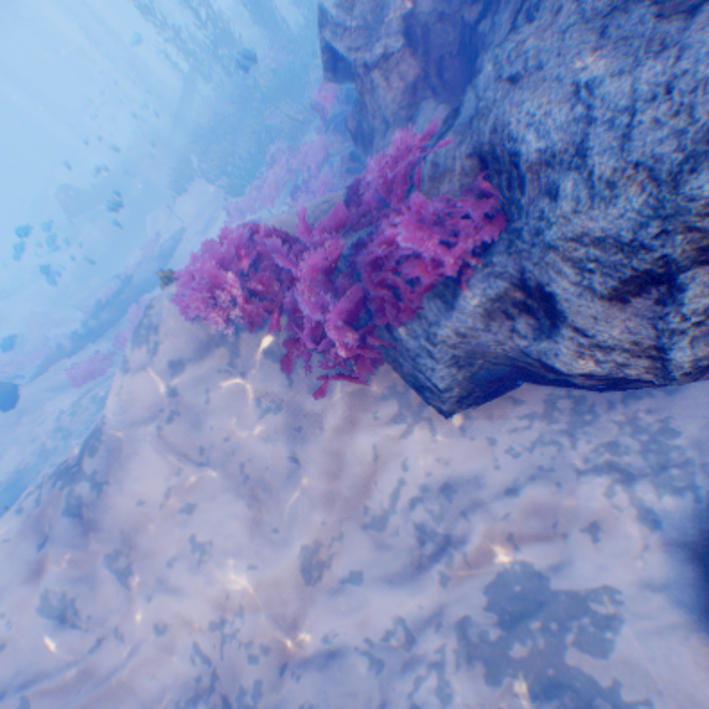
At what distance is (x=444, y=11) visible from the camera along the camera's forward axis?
854 centimetres

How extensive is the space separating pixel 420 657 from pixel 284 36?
2376cm

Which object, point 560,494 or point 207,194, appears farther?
point 207,194

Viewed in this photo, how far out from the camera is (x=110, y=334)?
61.5ft

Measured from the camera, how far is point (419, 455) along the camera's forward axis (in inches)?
233

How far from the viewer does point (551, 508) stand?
5.25 metres

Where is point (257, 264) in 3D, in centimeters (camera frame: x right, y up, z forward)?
(-117, 102, 681)

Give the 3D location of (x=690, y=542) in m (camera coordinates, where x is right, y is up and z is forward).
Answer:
(2.59, -1.50, 4.67)

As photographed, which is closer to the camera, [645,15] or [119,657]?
[645,15]

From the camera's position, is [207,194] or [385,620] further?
[207,194]

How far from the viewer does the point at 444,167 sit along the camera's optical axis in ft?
19.3

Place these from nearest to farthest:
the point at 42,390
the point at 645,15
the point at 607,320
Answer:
the point at 607,320 < the point at 645,15 < the point at 42,390

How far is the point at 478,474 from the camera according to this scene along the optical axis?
18.6 feet

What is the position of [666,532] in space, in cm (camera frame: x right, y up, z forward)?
(247, -145, 478)

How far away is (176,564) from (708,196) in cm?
571

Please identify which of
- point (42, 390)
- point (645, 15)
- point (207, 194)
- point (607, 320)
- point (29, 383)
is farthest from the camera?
point (207, 194)

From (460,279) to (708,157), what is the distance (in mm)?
2006

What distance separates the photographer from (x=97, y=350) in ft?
54.1

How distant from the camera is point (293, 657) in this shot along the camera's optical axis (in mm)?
5311

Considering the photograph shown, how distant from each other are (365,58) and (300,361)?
14.3ft

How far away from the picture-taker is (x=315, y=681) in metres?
5.07

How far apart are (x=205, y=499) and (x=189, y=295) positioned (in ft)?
7.62

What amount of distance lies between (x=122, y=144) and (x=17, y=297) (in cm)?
2615
